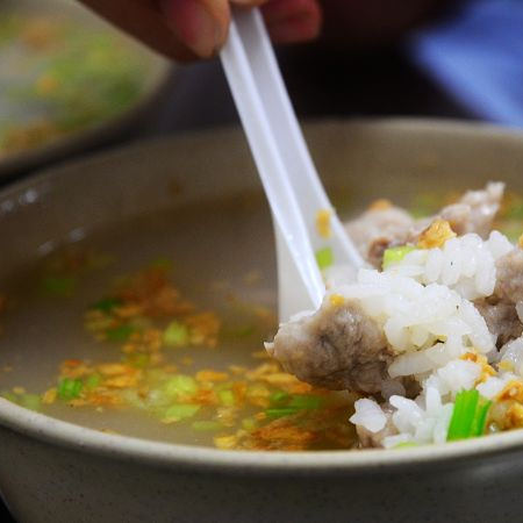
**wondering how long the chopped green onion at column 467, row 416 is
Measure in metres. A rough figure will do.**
Approximately 0.01 metres.

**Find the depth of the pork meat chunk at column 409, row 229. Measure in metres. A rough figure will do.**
That's 0.35 metres.

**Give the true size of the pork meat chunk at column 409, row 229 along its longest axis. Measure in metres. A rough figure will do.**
around 0.04 metres

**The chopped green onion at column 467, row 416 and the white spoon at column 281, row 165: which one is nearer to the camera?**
It's the chopped green onion.

